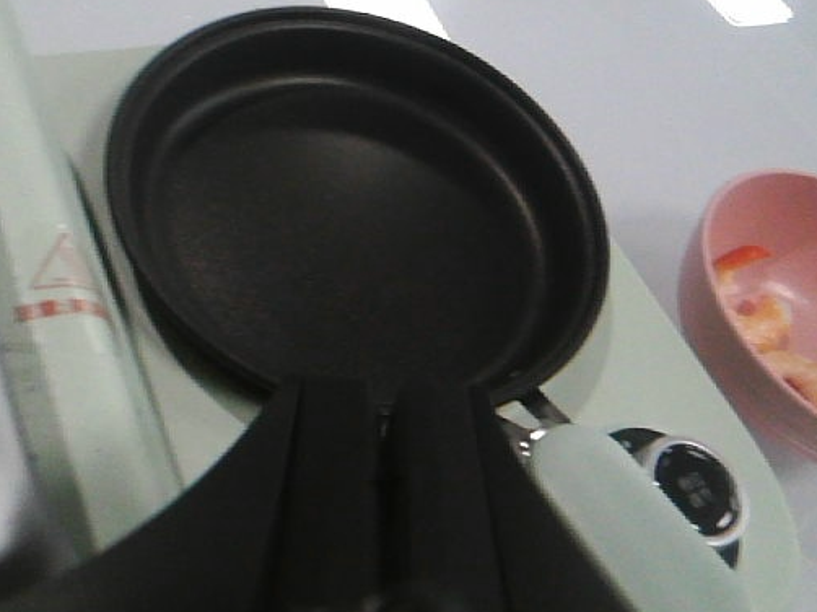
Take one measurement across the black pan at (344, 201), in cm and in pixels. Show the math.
Actual size ≈ 16.2 cm
Edge pixels: (108, 175), (605, 237)
Apparent size = √((605 − 108)² + (237 − 175)²) = 501 px
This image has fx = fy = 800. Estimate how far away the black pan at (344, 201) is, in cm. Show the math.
Depth = focal length × actual size ÷ apparent size = 800 × 16.2 ÷ 501 = 25.9 cm
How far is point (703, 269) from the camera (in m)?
0.311
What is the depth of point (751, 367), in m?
0.286
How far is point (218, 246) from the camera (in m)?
0.251
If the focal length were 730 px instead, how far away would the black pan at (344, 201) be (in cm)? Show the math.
Depth = focal length × actual size ÷ apparent size = 730 × 16.2 ÷ 501 = 23.6 cm
